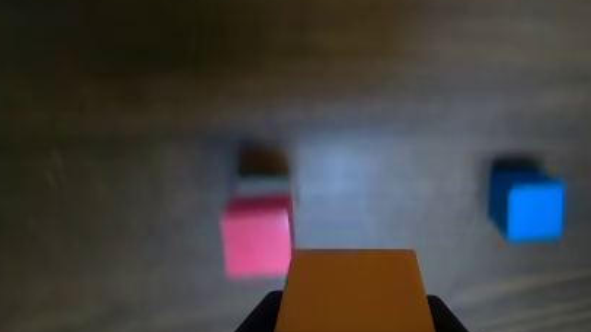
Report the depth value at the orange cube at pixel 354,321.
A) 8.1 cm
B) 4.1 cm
A
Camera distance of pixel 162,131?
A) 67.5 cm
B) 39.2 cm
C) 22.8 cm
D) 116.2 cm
C
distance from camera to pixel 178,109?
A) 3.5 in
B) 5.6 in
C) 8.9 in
C
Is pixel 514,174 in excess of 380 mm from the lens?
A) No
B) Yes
A
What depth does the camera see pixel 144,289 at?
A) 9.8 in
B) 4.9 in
A
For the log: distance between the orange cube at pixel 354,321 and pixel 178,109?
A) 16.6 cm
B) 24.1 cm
A
